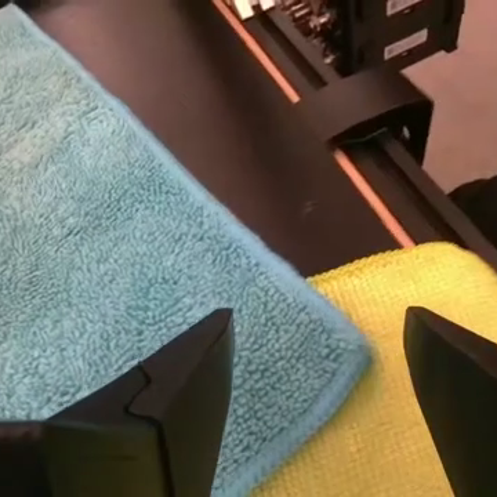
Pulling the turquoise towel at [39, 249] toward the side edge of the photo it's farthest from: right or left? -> right
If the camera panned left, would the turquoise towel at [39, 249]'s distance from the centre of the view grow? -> no
